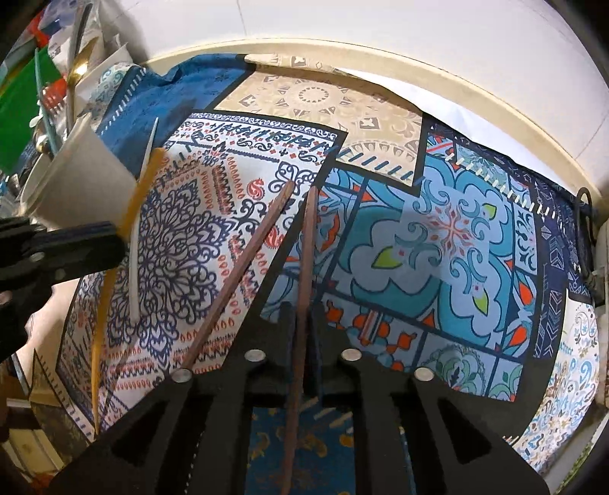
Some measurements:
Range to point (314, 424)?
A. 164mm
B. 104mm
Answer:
B. 104mm
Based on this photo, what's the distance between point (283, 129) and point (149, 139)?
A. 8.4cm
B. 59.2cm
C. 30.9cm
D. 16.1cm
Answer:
D. 16.1cm
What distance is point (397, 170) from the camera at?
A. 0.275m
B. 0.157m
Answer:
B. 0.157m
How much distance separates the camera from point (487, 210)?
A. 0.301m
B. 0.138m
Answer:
B. 0.138m
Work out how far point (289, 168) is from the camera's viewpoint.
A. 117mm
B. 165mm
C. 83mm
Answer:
B. 165mm
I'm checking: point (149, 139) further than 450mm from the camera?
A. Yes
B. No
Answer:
B. No
